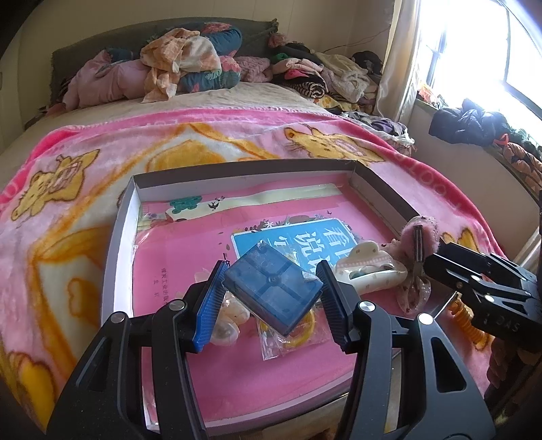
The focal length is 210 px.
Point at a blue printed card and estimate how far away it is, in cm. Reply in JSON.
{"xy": [305, 237], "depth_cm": 19.9}
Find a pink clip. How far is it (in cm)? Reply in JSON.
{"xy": [420, 234], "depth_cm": 15.1}
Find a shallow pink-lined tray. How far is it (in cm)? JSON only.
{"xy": [237, 176], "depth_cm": 23.6}
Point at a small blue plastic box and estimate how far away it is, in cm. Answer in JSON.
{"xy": [273, 289], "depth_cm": 9.0}
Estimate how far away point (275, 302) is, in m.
0.086
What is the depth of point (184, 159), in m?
0.292
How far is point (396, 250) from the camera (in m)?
0.170
